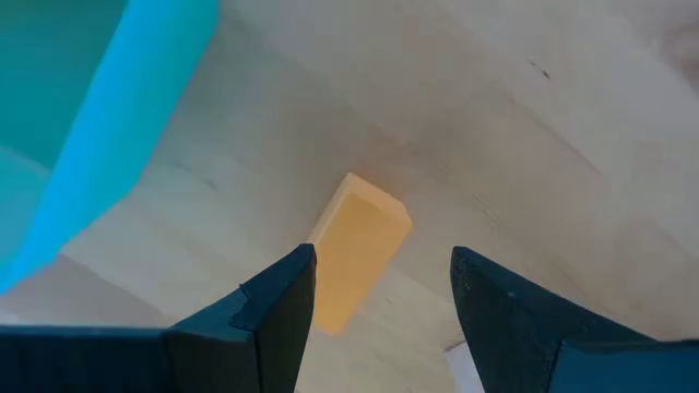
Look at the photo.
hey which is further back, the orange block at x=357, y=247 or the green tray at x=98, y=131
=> The orange block lies farther out.
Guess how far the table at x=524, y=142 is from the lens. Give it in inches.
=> Maybe 6.2 in.
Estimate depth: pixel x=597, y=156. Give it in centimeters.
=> Depth: 15.9 cm.
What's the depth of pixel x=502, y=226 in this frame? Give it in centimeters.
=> Looks like 17.0 cm.
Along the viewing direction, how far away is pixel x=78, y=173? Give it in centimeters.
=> It's about 10.8 cm away.
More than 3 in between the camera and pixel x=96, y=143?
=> Yes.
